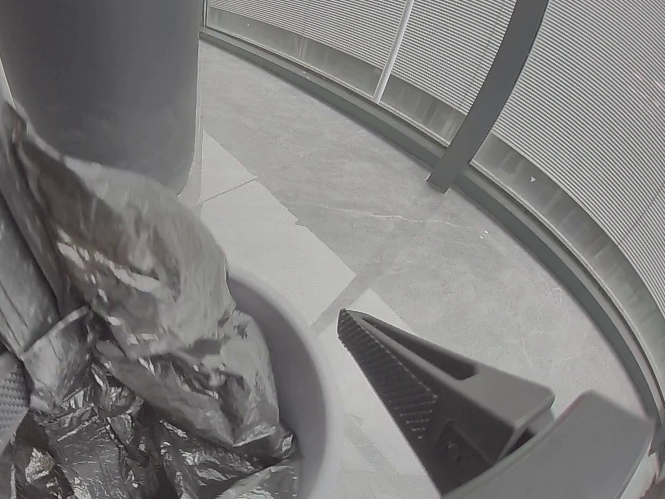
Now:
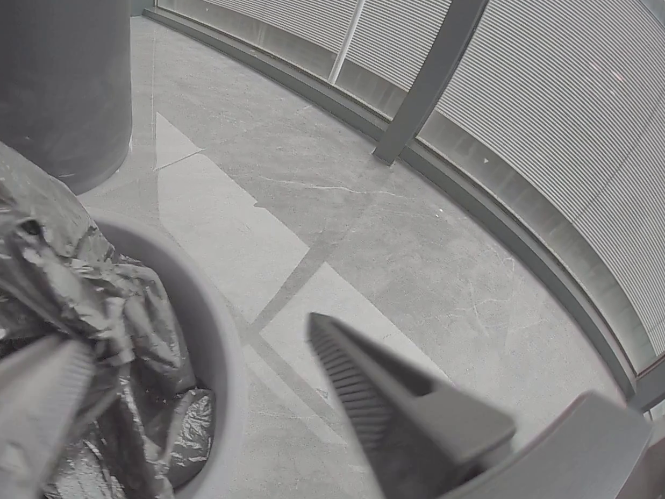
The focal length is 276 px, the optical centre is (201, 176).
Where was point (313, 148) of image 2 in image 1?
[369, 175]
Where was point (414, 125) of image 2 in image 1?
[470, 150]
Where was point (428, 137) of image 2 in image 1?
[482, 161]
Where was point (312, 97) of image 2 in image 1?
[366, 120]
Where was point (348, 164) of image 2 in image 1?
[404, 191]
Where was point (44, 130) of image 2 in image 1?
[116, 158]
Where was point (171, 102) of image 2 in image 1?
[227, 126]
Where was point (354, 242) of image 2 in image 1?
[410, 273]
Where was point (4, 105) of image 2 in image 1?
[78, 133]
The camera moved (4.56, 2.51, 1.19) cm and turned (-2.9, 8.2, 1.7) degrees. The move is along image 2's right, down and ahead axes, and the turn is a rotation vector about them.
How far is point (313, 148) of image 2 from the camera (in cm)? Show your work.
Match in image 1: (369, 175)
Lens distortion: too large to triangulate
Depth ≈ 70.1 cm
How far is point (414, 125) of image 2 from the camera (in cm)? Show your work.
Match in image 1: (470, 150)
Lens distortion: too large to triangulate
Depth ≈ 60.8 cm
